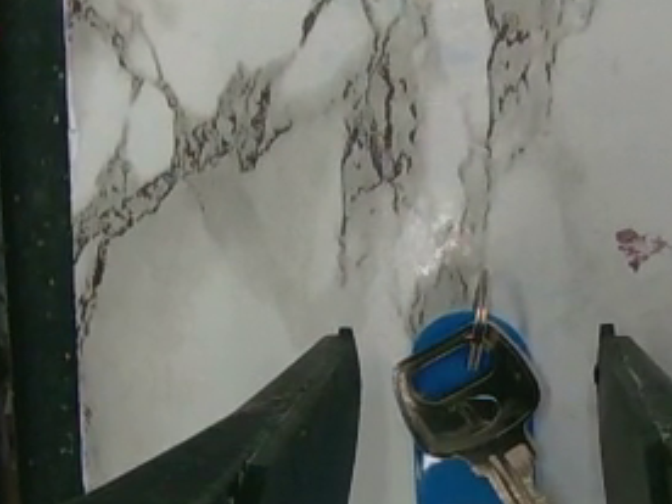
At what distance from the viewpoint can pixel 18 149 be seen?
0.664ft

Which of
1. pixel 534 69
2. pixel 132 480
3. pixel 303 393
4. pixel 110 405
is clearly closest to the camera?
pixel 132 480

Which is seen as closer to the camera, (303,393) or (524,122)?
(303,393)

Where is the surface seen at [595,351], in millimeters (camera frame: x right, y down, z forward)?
(45, 18, 162)

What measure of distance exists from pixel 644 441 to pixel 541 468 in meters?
0.076

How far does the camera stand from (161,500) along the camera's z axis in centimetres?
9.0

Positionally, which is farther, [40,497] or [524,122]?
[40,497]

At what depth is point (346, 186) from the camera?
0.572ft

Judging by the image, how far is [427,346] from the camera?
172 mm

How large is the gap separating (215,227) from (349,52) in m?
0.042

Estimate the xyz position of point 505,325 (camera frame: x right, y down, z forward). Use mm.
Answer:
(30, 13, 167)

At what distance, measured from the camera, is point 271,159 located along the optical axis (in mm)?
179

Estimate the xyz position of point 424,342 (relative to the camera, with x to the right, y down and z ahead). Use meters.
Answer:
(0.016, 0.016, 0.172)

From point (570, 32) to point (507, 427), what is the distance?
0.227 feet

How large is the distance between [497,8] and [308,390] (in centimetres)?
7.7

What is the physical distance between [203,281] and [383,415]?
0.042 m

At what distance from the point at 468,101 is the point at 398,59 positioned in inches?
0.57

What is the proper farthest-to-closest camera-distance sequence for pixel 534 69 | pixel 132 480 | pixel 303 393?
1. pixel 534 69
2. pixel 303 393
3. pixel 132 480

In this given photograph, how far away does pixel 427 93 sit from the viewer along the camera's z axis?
16.7 centimetres

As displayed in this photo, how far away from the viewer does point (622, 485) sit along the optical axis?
4.37 inches

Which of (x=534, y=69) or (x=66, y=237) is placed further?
(x=66, y=237)

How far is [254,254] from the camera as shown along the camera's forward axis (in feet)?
0.599

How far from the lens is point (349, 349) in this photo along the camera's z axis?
0.144 m
